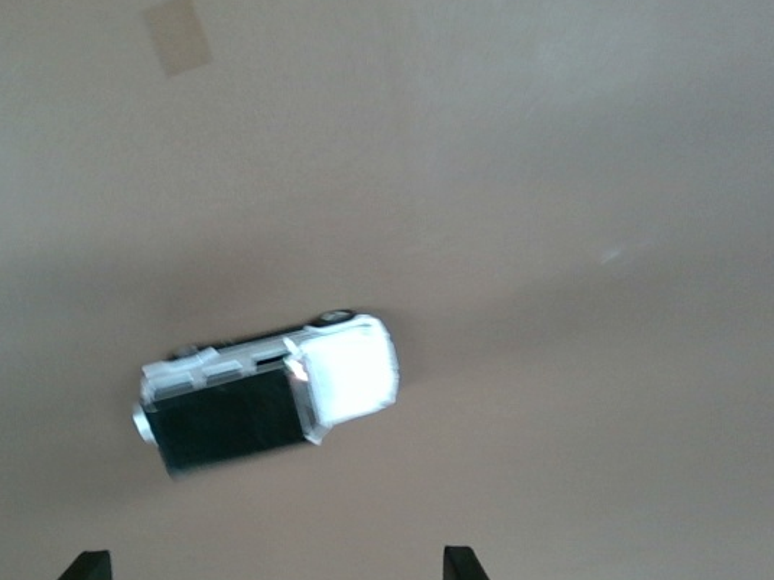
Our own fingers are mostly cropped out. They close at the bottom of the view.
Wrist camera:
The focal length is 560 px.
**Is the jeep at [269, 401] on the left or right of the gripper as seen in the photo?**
left

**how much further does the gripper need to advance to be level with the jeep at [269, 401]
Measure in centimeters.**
10.2 cm

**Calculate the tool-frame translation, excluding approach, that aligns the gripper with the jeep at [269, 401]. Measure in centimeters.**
left 1.2 cm, then up 2.8 cm

